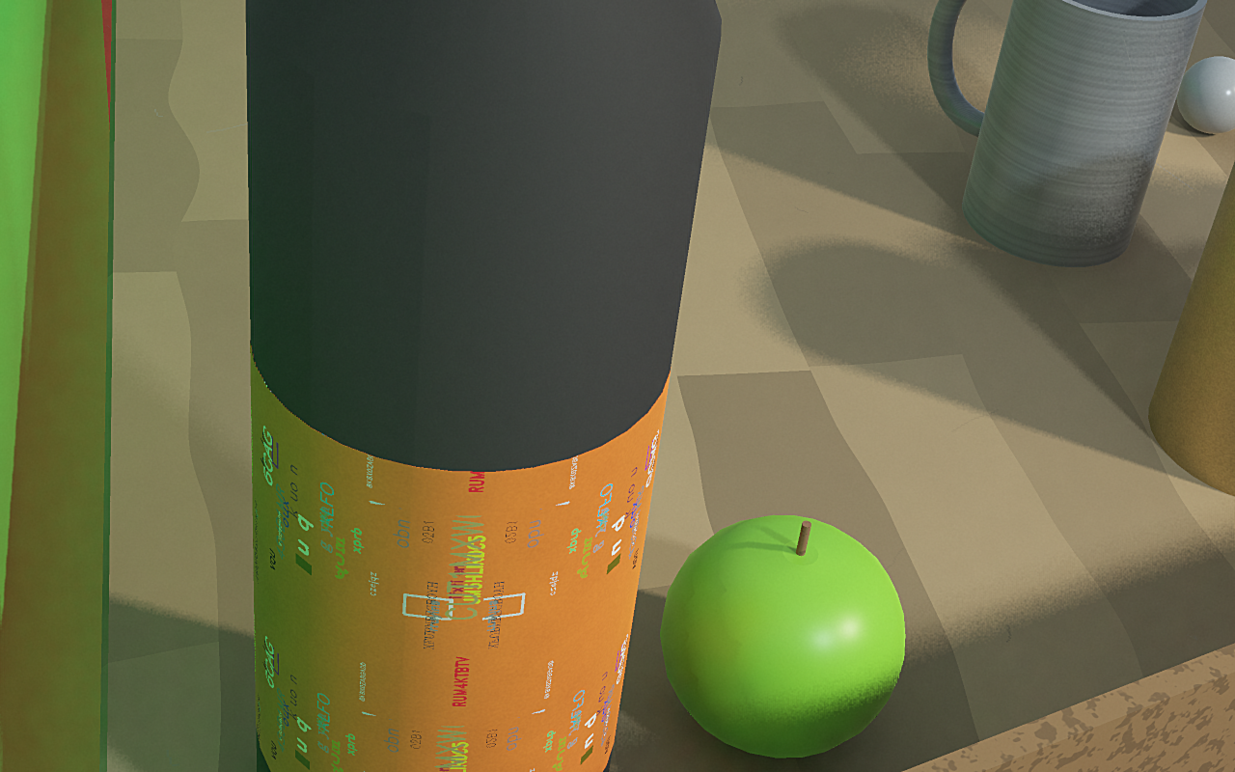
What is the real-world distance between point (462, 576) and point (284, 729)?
0.078 metres

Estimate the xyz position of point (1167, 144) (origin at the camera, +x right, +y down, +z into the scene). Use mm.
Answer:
(235, -103, 825)

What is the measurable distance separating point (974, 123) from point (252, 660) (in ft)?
1.246

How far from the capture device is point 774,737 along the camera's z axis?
1.643 ft

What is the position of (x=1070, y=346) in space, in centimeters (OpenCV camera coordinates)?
(16.3, -1.4, 69.8)

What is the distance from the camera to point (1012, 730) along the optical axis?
0.381 m

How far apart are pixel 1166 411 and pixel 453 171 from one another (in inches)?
15.29

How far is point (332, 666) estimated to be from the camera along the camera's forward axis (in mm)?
412

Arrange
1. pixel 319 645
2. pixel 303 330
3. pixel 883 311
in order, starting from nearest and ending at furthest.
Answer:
pixel 303 330 < pixel 319 645 < pixel 883 311

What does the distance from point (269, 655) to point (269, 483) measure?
0.168 ft

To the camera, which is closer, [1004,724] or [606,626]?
[606,626]

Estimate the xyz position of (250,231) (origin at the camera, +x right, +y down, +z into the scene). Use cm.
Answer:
(-7.2, -3.0, 37.7)

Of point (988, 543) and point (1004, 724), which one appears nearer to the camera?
point (1004, 724)

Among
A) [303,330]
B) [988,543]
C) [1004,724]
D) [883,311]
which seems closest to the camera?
[303,330]

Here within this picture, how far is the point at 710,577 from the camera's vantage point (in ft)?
1.656

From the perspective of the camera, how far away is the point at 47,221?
82.4 centimetres

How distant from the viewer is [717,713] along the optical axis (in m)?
0.502

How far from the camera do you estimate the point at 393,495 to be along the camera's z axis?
377 millimetres

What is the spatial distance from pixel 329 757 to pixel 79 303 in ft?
2.177

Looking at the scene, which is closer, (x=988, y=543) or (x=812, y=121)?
(x=988, y=543)

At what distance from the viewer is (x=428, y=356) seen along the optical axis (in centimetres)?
35.5

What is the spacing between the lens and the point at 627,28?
331mm

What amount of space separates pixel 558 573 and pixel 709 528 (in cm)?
20.7
